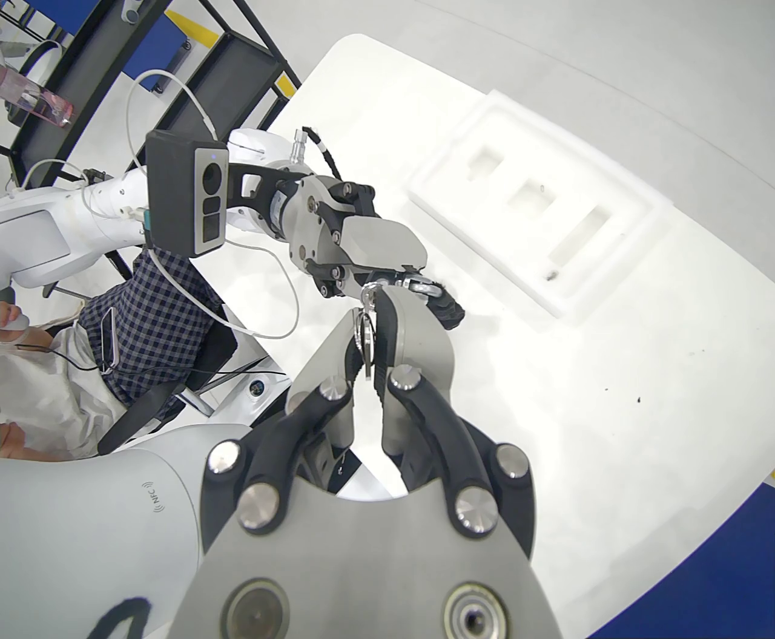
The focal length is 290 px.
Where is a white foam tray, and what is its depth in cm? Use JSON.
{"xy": [582, 180], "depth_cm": 39.6}
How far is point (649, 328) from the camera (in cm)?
38.0
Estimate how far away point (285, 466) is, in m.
0.064
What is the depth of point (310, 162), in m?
0.569
